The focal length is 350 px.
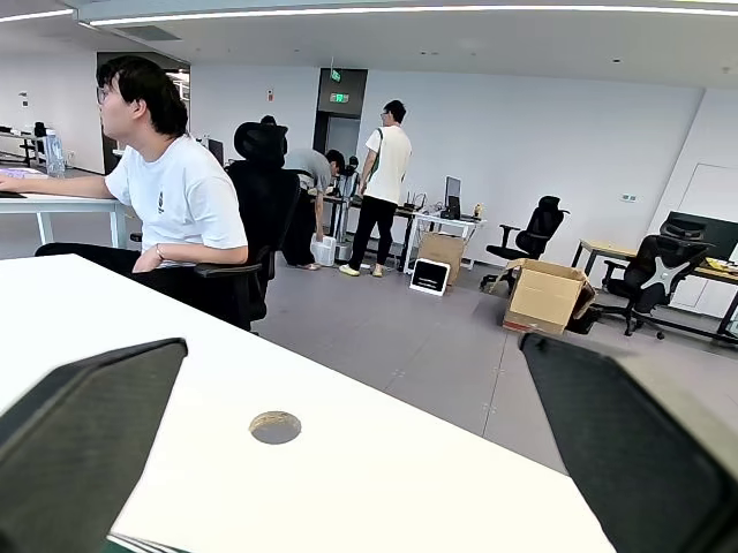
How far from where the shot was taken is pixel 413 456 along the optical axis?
0.337 m

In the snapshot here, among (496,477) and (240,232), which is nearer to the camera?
(496,477)

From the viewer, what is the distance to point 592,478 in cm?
6.9

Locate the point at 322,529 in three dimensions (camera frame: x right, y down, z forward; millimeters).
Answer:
(-32, 168, 258)

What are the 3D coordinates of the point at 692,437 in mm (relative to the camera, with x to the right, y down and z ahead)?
(47, 20, 50)

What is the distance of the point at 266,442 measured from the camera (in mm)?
333

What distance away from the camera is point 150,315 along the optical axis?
529mm

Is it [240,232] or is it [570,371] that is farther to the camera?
[240,232]

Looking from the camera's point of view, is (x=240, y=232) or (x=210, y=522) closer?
(x=210, y=522)

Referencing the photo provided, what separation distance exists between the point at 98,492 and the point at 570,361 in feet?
0.319

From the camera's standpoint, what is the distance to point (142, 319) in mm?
514

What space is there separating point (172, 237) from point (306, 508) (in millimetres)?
1043

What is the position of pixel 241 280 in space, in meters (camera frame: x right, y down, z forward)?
(-0.416, -0.069, 1.167)

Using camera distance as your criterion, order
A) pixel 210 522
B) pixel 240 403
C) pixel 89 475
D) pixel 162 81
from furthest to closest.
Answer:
pixel 162 81 > pixel 240 403 > pixel 210 522 > pixel 89 475

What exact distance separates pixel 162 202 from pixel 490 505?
1125mm

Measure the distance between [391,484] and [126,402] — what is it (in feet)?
0.925

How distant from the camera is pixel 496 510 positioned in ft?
0.967

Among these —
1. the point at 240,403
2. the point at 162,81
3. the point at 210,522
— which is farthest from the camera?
the point at 162,81

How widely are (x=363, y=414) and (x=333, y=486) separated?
0.097 meters

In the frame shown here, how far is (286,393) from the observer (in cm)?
39.7

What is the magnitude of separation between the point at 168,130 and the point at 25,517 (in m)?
1.206

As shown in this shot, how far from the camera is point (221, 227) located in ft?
3.413

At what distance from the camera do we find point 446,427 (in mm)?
381
